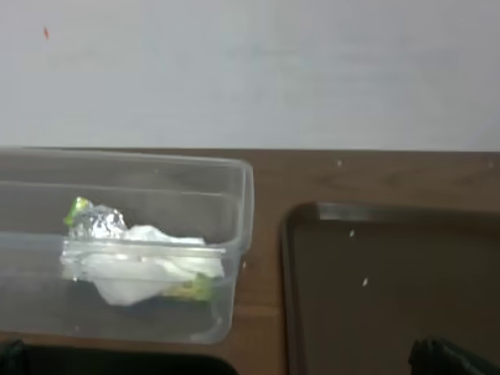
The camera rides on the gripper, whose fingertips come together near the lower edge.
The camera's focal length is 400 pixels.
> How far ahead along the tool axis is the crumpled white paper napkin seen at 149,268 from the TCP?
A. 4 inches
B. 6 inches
B. 6 inches
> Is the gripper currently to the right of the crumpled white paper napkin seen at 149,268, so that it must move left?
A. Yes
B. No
A. Yes
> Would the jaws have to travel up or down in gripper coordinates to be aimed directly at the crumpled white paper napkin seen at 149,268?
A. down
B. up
A. down
